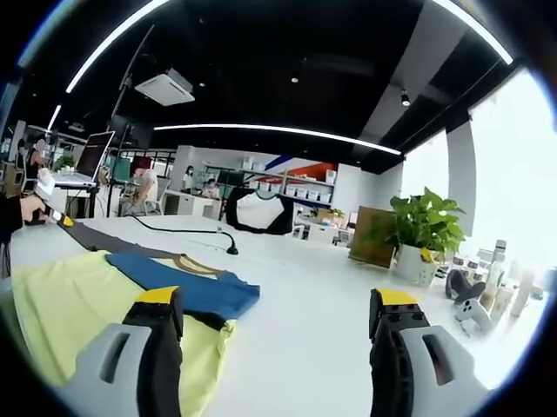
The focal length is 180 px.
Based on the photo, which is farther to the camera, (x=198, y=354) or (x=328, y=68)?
(x=328, y=68)

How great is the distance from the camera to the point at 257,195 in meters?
1.292

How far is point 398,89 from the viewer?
1.701 meters

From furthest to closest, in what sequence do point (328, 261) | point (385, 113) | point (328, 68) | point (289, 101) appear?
1. point (289, 101)
2. point (385, 113)
3. point (328, 68)
4. point (328, 261)

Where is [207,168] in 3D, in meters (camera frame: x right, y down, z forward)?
(-2.229, -1.270, 5.582)

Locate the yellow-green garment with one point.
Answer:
[70, 304]

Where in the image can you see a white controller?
(472, 311)

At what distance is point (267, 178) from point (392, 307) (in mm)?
5423

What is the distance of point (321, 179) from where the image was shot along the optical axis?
5205mm

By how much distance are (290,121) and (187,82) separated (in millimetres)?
2462

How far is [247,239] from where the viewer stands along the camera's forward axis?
828 millimetres

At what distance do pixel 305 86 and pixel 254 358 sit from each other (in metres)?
3.314

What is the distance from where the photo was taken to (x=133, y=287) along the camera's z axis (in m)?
0.211

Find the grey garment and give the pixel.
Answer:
[96,236]

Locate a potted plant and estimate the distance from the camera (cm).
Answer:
[422,228], 48.2 cm

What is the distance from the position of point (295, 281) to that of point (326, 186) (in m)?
4.953

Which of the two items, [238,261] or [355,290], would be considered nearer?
[355,290]

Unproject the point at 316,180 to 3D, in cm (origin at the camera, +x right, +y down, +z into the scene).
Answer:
(116.0, -80.6, 520.1)

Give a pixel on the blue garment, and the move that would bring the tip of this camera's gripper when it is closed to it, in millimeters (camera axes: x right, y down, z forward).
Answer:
(187, 282), offset (-175, 83, 163)

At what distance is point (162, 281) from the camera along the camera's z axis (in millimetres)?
264

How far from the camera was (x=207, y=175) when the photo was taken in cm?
555.4

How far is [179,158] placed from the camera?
5.618 m
